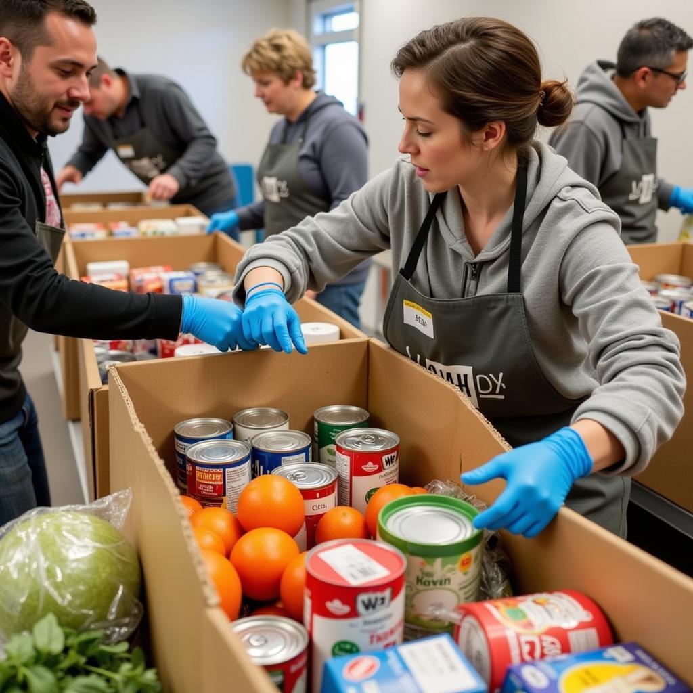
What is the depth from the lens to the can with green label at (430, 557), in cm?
89.0
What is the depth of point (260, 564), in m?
1.007
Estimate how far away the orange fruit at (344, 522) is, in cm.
112.1
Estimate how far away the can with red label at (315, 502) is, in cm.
117.1
